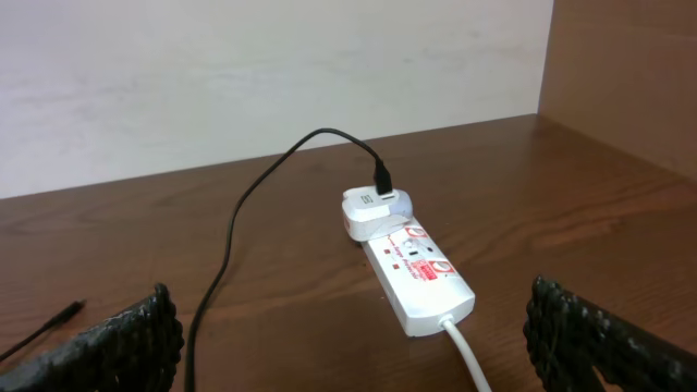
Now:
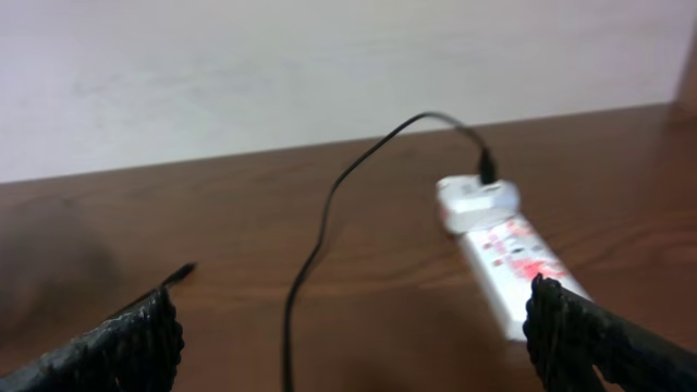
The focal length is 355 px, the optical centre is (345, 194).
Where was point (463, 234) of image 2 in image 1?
[366, 242]
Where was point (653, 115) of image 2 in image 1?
[522, 125]
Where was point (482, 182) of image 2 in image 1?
[379, 192]
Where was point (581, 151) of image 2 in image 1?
[468, 158]
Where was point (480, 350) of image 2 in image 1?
[383, 351]
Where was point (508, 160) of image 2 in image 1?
[407, 169]
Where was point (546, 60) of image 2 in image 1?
[434, 78]
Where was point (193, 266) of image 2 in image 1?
[79, 306]
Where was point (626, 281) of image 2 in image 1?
[504, 270]
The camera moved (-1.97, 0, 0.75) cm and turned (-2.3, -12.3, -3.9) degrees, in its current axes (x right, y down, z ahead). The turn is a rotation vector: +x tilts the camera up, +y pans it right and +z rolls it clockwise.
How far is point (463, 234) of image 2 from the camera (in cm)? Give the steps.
In image 1: (366, 242)
Lens distortion: small
Corrected for the turn = (366, 242) rotated by (2.3, 12.3, 3.9) degrees = (441, 233)
Shift in x = 441 − 463 = -22 px
Pixels from centre = 441 − 345 = 96 px
Depth = (focal length × move right − pixels from centre × move ahead) ÷ shift = (355 × (-1.97) − 96 × 0.75) ÷ (-22) = (-699.35 − 72) ÷ (-22) = -771.35 ÷ (-22) = 35.1 cm
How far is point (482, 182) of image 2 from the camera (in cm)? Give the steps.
In image 1: (379, 192)
Lens distortion: small
Corrected for the turn = (379, 192) rotated by (2.3, 12.3, 3.9) degrees = (459, 182)
Shift in x = 459 − 482 = -23 px
Pixels from centre = 459 − 345 = 114 px
Depth = (focal length × move right − pixels from centre × move ahead) ÷ shift = (355 × (-1.97) − 114 × 0.75) ÷ (-23) = (-699.35 − 85.5) ÷ (-23) = -784.85 ÷ (-23) = 34.1 cm
